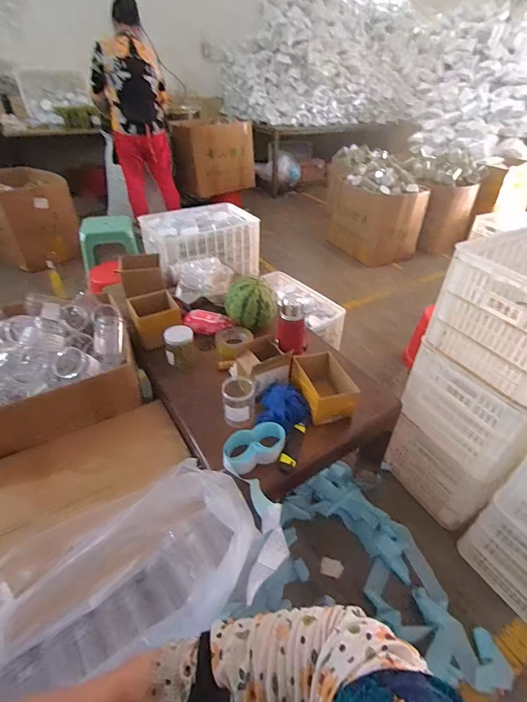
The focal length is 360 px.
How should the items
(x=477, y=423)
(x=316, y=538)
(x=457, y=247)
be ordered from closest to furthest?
1. (x=457, y=247)
2. (x=477, y=423)
3. (x=316, y=538)

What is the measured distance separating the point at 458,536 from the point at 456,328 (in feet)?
2.28

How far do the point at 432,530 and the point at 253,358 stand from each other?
860 millimetres

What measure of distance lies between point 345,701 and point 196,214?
1.93m

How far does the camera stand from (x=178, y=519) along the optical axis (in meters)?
0.74

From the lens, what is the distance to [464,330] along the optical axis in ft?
3.03

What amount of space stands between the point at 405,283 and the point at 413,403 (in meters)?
1.50

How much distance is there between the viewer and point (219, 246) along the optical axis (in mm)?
1781

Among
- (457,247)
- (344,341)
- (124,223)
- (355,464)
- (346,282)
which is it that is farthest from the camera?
(346,282)

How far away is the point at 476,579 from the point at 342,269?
202.8 cm

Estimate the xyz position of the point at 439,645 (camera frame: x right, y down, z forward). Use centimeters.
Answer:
(47.7, 79.5, 95.7)

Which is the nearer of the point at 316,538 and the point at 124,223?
the point at 316,538

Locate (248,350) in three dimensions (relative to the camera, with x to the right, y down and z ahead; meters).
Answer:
(-0.043, -0.003, 1.051)

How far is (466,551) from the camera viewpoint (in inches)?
43.73

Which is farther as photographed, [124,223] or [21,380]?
[124,223]

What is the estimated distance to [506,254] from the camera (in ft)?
3.46

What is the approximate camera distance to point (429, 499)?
1210 millimetres

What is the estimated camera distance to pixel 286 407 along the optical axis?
964 mm

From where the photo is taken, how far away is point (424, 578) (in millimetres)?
1060

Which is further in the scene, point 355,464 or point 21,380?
point 355,464

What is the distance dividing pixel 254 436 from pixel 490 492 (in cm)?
70.0

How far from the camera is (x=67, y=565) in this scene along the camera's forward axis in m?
0.67

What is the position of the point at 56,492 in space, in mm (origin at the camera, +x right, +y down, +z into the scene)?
(-523, 356, 930)
